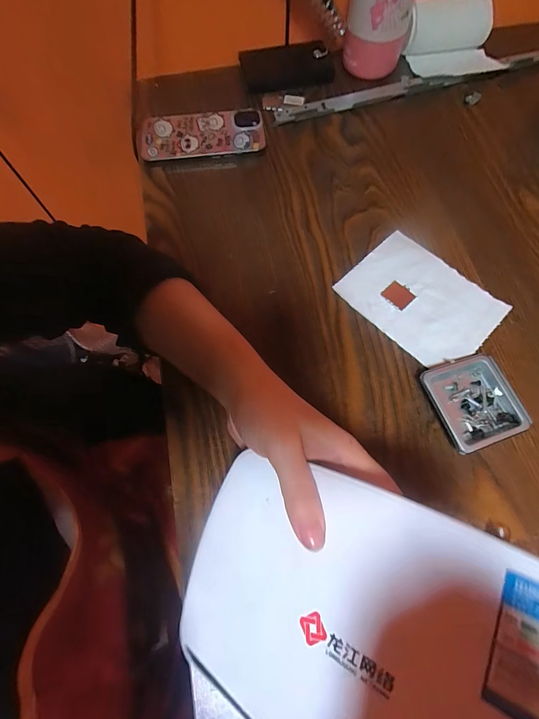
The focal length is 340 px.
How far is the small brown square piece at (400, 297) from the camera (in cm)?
32.2
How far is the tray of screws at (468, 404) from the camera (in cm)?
27.8
